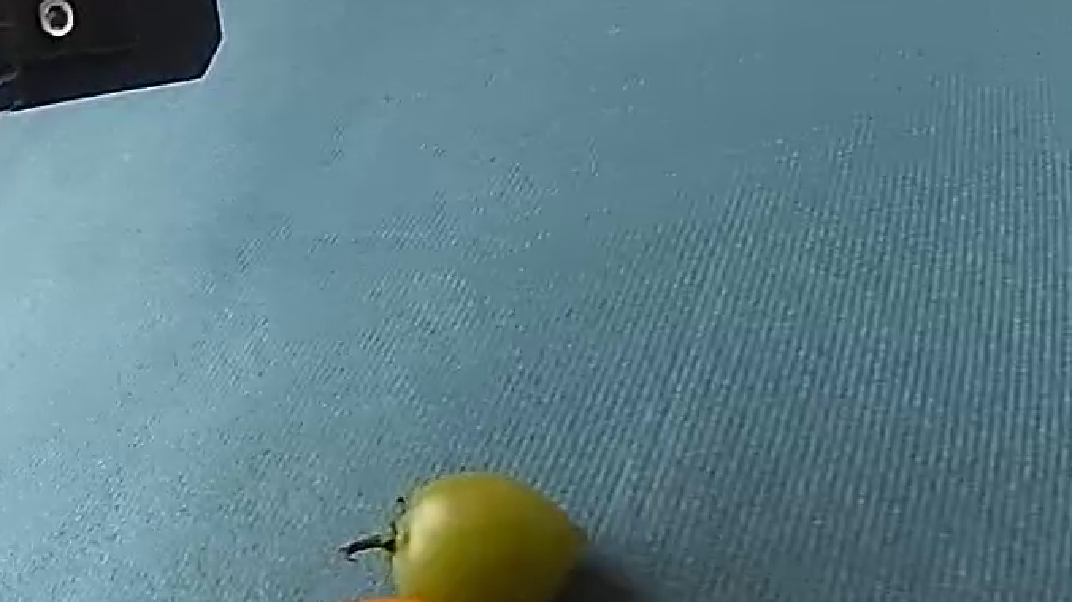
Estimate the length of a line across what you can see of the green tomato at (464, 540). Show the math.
Actual span ≈ 3.1 cm
Opposite edges: (400, 512), (566, 584)
Span in pixels = √((566 − 400)² + (584 − 512)²) = 181 px
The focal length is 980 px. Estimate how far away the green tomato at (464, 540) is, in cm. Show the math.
Distance from the camera = focal length × actual span / span in pixels = 980 × 3.1 / 181 = 16.8 cm
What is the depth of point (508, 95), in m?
0.284
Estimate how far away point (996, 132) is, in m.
0.208
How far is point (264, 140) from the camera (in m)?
0.315
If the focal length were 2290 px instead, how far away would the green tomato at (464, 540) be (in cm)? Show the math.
Distance from the camera = focal length × actual span / span in pixels = 2290 × 3.1 / 181 = 39.2 cm
